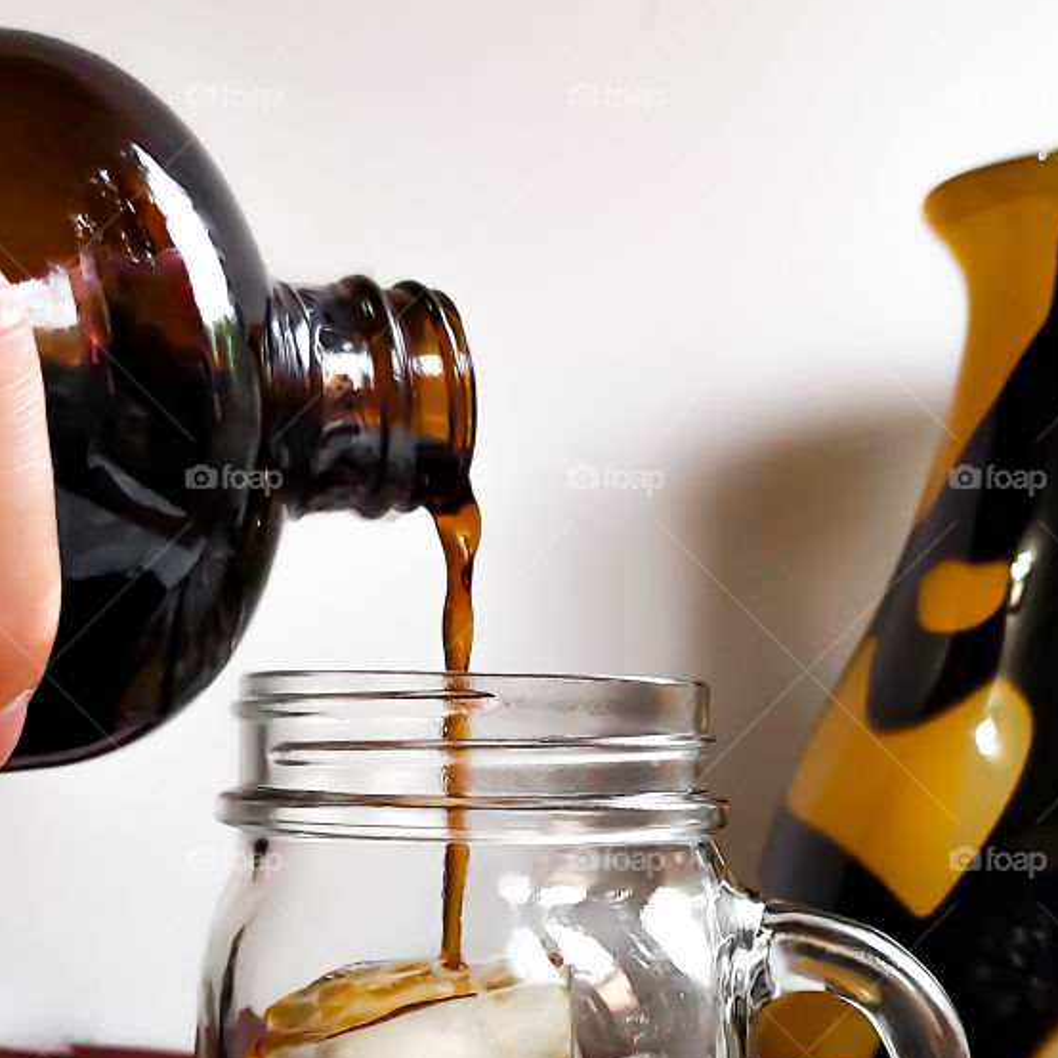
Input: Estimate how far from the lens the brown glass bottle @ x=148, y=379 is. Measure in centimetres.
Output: 41.5
